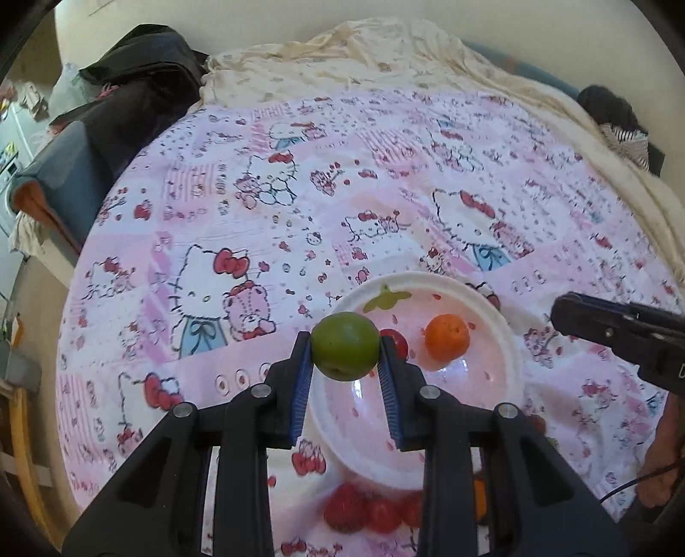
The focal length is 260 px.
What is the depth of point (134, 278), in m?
0.222
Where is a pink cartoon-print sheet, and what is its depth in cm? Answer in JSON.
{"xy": [234, 232], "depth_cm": 28.7}
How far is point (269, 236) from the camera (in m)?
0.286
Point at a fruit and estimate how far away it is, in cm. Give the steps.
Pixel: (346, 341)
Edge pixels: (345, 312), (345, 381)
Span in the image = 381 - 312 = 69 px
Actual span ≈ 3.0 cm
Distance from the camera = focal length × actual span / span in the image = 260 × 3.0 / 69 = 11.3 cm
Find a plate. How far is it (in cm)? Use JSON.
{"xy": [348, 412], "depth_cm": 19.7}
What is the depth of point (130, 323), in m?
0.195
